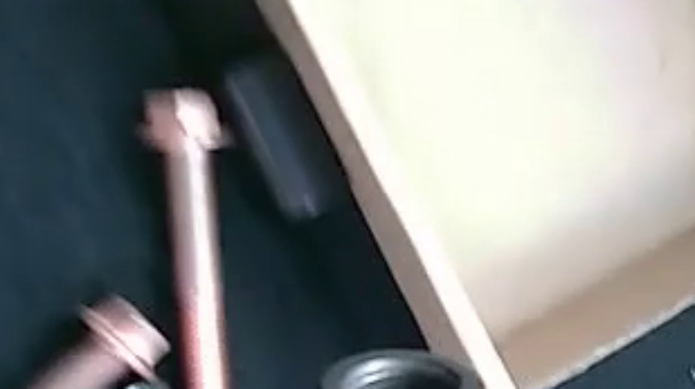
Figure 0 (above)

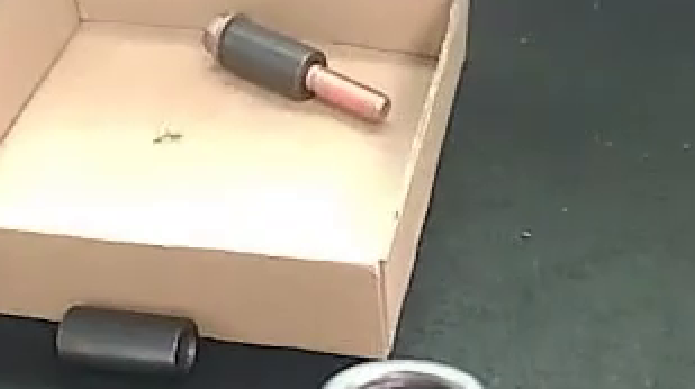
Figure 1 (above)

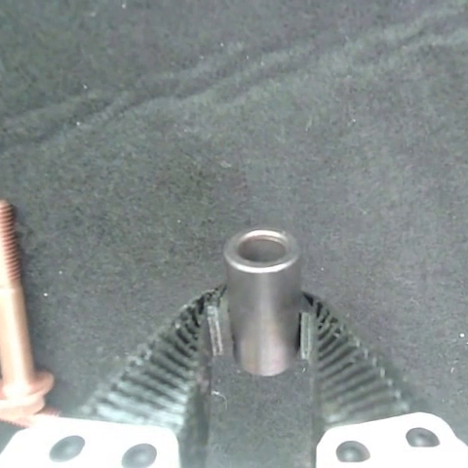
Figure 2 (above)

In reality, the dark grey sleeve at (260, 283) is 2 centimetres wide.
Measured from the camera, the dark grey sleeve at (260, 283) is 10 centimetres away.
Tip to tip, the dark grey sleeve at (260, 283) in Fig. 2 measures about 4 centimetres.
